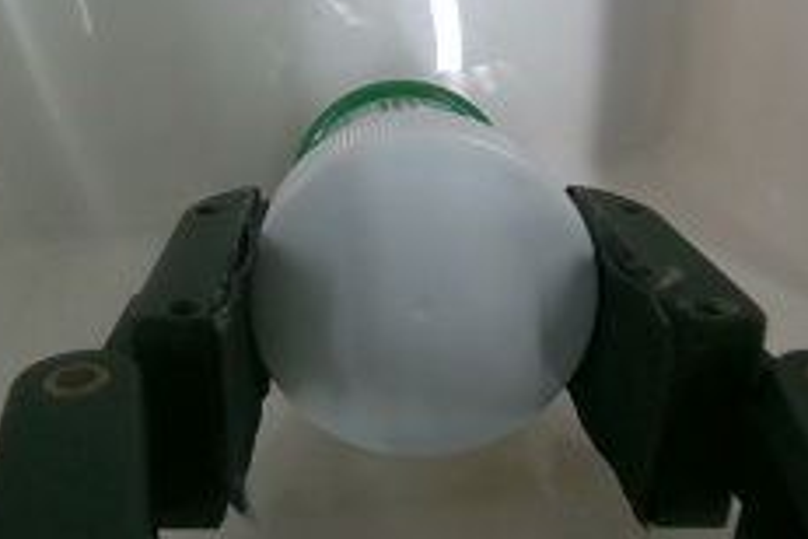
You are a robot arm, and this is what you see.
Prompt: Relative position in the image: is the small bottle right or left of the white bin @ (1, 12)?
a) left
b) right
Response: b)

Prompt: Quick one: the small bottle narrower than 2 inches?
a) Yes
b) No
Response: a)

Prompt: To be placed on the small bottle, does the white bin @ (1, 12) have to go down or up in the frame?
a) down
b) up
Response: a)

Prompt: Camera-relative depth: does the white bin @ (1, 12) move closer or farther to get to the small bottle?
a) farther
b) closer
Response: b)

